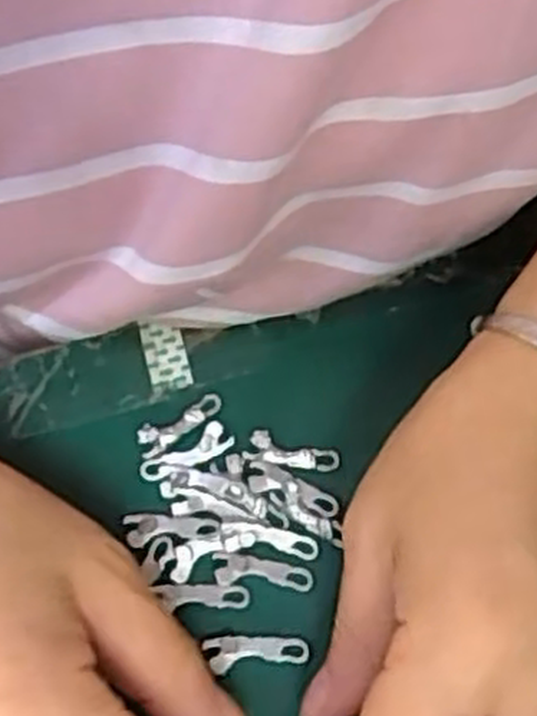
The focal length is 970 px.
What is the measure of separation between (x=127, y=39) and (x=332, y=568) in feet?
0.52

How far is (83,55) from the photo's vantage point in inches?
8.56

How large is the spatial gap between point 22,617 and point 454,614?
91 mm

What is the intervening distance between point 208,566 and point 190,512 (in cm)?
1.6

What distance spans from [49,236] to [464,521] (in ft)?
0.41

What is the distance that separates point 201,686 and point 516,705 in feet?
0.26

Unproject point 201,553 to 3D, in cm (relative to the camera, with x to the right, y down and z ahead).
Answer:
(-1.9, 5.6, 28.2)

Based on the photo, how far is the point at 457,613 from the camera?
0.21 m

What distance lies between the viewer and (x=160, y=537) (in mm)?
285

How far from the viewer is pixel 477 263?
320 millimetres

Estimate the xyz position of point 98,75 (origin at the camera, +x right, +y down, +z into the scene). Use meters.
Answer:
(-0.039, -0.065, 0.220)

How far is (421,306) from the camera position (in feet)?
1.04

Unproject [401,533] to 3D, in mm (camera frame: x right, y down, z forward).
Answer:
(31, 41, 227)

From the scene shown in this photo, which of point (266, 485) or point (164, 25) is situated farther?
point (266, 485)

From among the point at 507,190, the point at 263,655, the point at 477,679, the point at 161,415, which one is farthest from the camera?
the point at 161,415

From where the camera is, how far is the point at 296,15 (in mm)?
191

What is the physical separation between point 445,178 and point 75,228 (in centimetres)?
9.5

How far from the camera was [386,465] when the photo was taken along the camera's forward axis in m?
0.24

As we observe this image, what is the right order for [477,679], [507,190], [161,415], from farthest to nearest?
[161,415]
[507,190]
[477,679]

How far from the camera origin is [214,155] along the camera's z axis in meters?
0.22

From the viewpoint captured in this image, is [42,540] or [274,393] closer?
[42,540]

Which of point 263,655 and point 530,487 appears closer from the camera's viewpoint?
point 530,487

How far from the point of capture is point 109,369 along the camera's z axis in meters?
0.31
